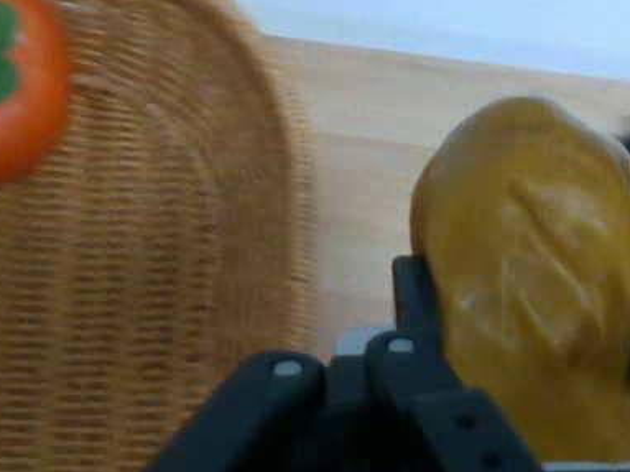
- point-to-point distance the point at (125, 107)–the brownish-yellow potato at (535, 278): 12 inches
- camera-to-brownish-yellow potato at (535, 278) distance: 7 inches
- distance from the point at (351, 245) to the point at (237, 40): 4 inches
